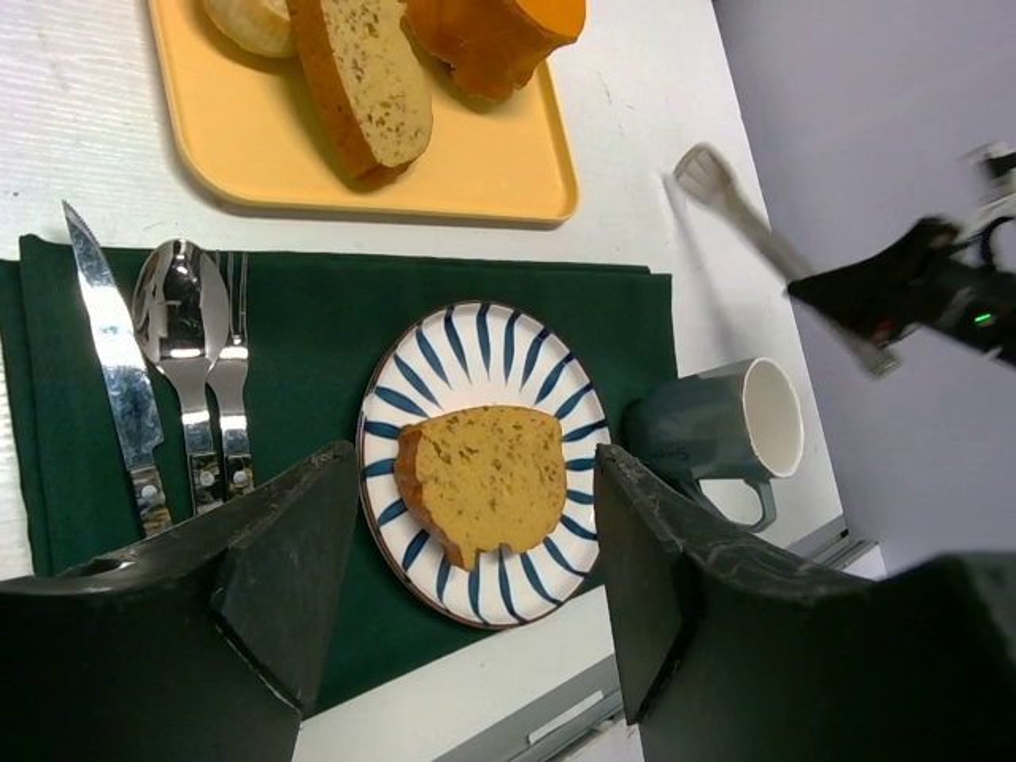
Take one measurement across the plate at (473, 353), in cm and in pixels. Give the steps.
Actual size ≈ 20.0 cm
Edge pixels: (464, 622), (496, 303)
Size in pixels = sqrt((496 - 464)^2 + (622 - 303)^2) = 321 px
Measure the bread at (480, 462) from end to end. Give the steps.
Actual size ≈ 8.1 cm
Edge pixels: (465, 410), (504, 543)
Size in pixels = sqrt((504 - 465)^2 + (543 - 410)^2) = 139 px
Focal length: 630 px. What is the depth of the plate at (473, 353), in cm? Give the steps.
Distance = focal length * actual size / size in pixels = 630 * 20.0 / 321 = 39.3 cm
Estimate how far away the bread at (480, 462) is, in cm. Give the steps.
Distance = focal length * actual size / size in pixels = 630 * 8.1 / 139 = 36.7 cm
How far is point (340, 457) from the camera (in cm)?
13.3
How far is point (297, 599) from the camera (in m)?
0.10
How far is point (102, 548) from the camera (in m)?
0.26
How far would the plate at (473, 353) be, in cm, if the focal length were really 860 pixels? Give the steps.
Distance = focal length * actual size / size in pixels = 860 * 20.0 / 321 = 53.6 cm
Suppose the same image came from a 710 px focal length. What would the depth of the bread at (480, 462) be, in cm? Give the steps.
Distance = focal length * actual size / size in pixels = 710 * 8.1 / 139 = 41.4 cm
